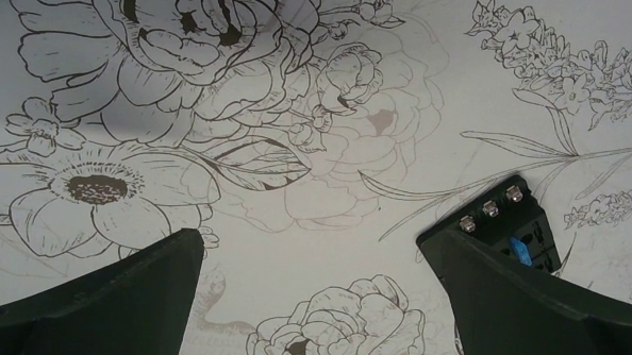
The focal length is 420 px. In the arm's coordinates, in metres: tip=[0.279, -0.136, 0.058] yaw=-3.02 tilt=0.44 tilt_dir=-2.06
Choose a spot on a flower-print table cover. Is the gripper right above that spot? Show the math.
Flower-print table cover: pixel (296, 96)
Going straight down, the gripper lands at: (280, 169)
Gap right in the picture ≈ 0.009 m
Gap up in the picture ≈ 0.035 m
Picture right, in the arm's axes = (cos(yaw), sin(yaw)) = (cos(-3.02), sin(-3.02)) = (-0.993, -0.121)
Picture up, in the arm's axes = (-sin(yaw), cos(yaw)) = (0.121, -0.993)
Move = gap right × picture right + gap up × picture up = 0.009 × (-0.993, -0.121) + 0.035 × (0.121, -0.993) = (-0.005, -0.036) m
Target = tip + move = (0.279, -0.136) + (-0.005, -0.036) = (0.274, -0.172) m
Distance to move = √((-0.005)² + (-0.036)²) = 0.036 m
Lined up (within 0.02 m)? 0.036 ≥ 0.02, so no
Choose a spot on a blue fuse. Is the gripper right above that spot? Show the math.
Blue fuse: pixel (520, 250)
Going straight down, the gripper lands at: (280, 169)
Gap right in the picture ≈ 0.124 m
Gap up in the picture ≈ -0.052 m
Picture right, in the arm's axes = (cos(yaw), sin(yaw)) = (cos(-3.02), sin(-3.02)) = (-0.993, -0.121)
Picture up, in the arm's axes = (-sin(yaw), cos(yaw)) = (0.121, -0.993)
Move = gap right × picture right + gap up × picture up = 0.124 × (-0.993, -0.121) + (-0.052) × (0.121, -0.993) = (-0.129, 0.037) m
Target = tip + move = (0.279, -0.136) + (-0.129, 0.037) = (0.150, -0.099) m
Distance to move = √((-0.129)² + 0.037²) = 0.134 m
Lined up (within 0.02 m)? 0.134 ≥ 0.02, so no
